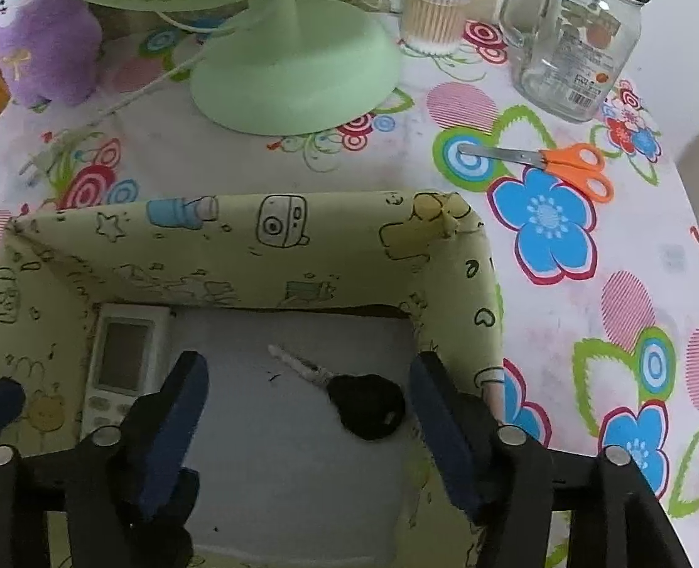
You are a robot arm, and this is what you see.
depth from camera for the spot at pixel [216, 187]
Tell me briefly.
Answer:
The depth is 240 millimeters.
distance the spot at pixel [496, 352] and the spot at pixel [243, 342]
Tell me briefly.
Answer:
Estimated: 135 millimeters.
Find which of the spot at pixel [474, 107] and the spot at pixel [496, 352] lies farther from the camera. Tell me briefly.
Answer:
That's the spot at pixel [474, 107].
